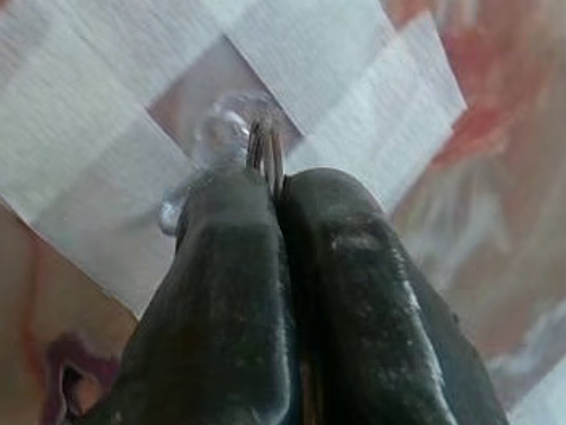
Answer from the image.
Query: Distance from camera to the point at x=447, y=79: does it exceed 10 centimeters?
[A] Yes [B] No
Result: [A]
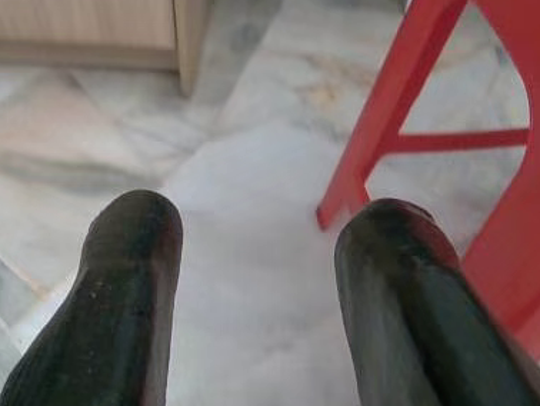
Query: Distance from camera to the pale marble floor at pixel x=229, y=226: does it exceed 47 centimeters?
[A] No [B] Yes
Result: [B]
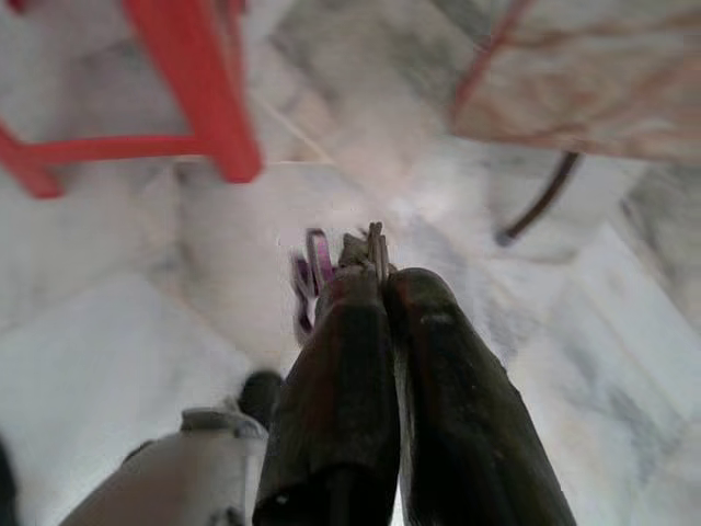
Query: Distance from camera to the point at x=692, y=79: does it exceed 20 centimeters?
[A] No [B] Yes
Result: [B]
